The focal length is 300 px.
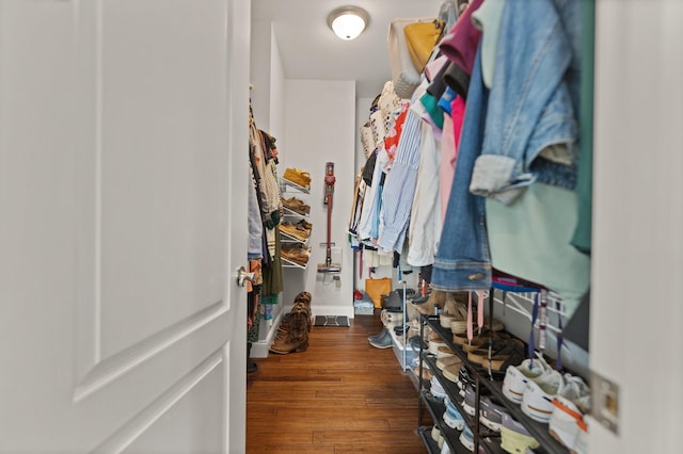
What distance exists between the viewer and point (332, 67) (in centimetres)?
313

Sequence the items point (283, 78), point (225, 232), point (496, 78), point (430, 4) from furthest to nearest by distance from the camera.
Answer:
point (283, 78) → point (430, 4) → point (225, 232) → point (496, 78)

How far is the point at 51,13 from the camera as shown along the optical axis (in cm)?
38

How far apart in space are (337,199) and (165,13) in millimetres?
2896

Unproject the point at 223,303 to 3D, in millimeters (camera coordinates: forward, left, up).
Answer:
(867, 339, -219)

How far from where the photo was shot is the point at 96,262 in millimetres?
455

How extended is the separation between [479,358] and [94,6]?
131 centimetres

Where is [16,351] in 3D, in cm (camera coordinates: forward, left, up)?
(35, 37, -14)

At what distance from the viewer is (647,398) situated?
269mm

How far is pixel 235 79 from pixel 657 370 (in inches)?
41.2

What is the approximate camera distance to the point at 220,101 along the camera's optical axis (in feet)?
2.69

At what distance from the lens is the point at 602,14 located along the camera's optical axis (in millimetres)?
312

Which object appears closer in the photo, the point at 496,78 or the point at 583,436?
the point at 496,78

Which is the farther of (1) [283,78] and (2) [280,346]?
(1) [283,78]

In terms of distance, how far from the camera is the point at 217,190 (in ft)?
2.67

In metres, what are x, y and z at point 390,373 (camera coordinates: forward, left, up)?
(2.17, -0.35, -1.05)

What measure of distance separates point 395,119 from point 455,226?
38.7 inches

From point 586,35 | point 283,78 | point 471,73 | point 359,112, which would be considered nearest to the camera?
point 586,35

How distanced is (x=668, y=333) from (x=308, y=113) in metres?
3.47

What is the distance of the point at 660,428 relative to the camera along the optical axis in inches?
10.4

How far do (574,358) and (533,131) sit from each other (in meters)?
0.82

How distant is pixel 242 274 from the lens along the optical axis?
3.16 ft

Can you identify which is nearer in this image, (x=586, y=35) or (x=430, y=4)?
(x=586, y=35)
